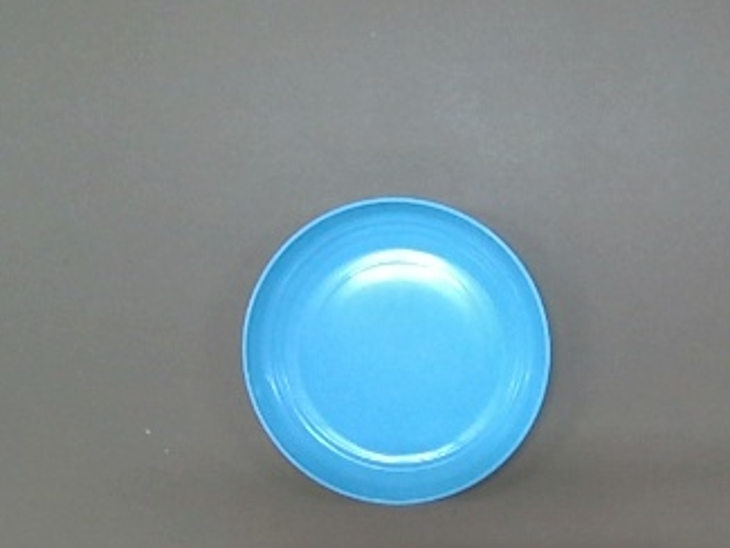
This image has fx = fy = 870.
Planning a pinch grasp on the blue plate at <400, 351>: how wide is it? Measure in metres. About 0.198 m
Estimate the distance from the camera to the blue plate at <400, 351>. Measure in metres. About 0.573 m
